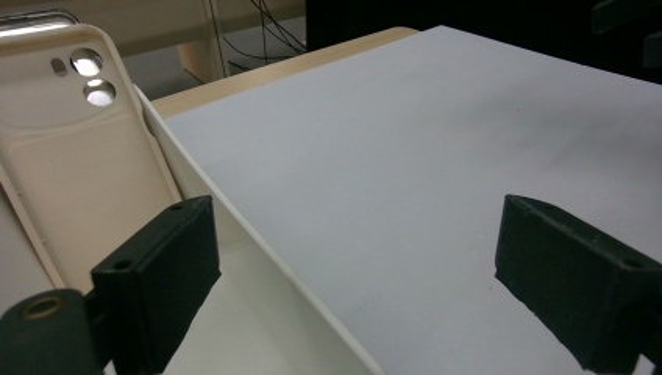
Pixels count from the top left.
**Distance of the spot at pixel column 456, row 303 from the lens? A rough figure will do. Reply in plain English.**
Roughly 22 cm from the viewpoint.

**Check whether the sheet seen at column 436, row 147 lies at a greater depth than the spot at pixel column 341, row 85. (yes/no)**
No

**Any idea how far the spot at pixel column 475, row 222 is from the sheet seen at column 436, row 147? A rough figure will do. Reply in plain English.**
Approximately 10 cm.

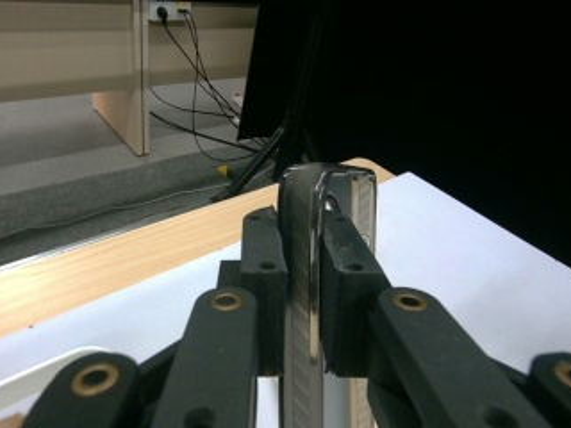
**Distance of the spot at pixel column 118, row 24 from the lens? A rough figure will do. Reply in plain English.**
Roughly 140 cm from the viewpoint.

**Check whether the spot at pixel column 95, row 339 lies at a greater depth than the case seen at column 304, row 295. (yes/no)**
Yes

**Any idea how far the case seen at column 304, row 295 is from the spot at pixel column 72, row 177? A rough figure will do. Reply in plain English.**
Approximately 176 cm.

